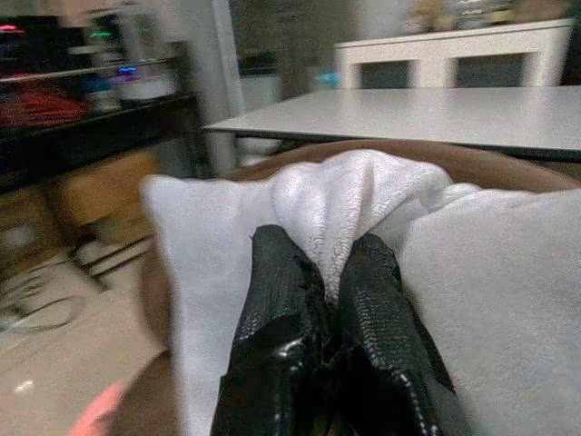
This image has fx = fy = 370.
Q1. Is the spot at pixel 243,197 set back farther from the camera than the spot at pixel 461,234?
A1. Yes.

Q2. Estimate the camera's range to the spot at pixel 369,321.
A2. 0.061 m.

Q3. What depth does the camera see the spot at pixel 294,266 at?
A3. 0.071 m.

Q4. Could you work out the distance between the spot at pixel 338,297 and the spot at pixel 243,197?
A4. 0.064 m.

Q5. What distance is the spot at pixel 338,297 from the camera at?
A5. 0.069 m.

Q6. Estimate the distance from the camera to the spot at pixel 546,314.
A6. 0.070 m.

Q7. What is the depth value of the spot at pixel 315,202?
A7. 0.089 m.

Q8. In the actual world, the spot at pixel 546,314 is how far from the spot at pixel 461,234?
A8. 0.024 m.

